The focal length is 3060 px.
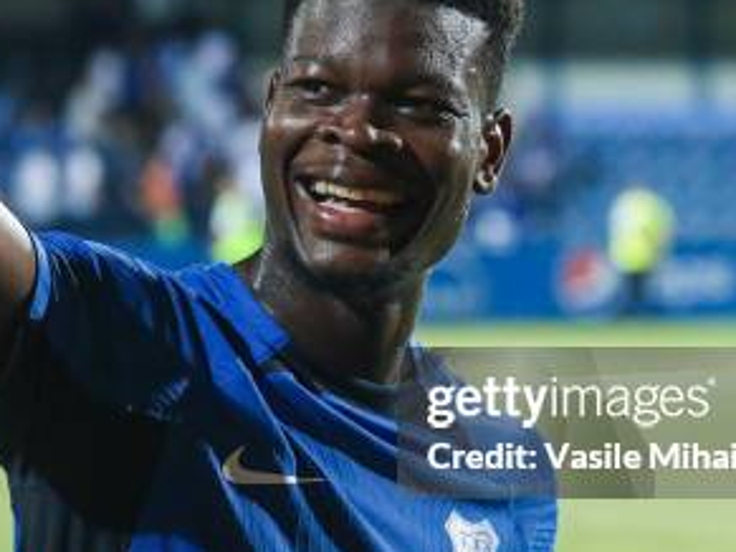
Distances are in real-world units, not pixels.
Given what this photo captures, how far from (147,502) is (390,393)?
17.7 inches

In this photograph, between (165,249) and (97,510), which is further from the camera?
(165,249)

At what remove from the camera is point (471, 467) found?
13.8ft

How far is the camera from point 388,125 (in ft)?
12.8

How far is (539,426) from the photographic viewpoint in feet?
14.4

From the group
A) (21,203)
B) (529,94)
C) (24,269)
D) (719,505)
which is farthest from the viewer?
(529,94)

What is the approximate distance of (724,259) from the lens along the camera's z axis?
39.7 meters

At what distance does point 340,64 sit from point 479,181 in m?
0.37

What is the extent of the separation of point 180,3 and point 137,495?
41.5 metres

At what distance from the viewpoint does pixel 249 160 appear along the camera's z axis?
1535 inches

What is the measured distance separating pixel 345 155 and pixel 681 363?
86cm

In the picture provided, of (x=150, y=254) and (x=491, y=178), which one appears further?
(x=150, y=254)

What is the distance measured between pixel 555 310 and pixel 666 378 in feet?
113

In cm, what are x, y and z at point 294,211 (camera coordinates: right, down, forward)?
(-9, -8, 391)

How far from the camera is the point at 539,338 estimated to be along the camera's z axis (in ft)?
113

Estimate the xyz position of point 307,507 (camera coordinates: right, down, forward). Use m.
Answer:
(-0.08, 0.30, 3.90)

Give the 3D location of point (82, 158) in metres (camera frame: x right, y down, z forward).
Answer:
(-3.52, -1.45, 37.54)

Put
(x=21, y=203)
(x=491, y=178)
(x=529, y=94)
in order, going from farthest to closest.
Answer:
1. (x=529, y=94)
2. (x=21, y=203)
3. (x=491, y=178)

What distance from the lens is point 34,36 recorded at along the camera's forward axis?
44078mm

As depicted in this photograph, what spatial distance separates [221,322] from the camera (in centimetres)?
395

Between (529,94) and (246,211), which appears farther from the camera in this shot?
(529,94)

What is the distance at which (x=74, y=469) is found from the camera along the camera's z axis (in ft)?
12.3

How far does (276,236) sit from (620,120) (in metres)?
41.6
